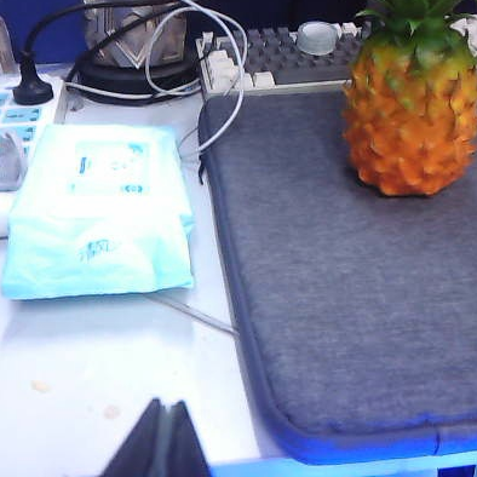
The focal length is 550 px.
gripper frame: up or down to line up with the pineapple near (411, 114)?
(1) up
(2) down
(2) down
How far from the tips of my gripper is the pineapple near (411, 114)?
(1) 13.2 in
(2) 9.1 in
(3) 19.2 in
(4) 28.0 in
(1) 13.2 in
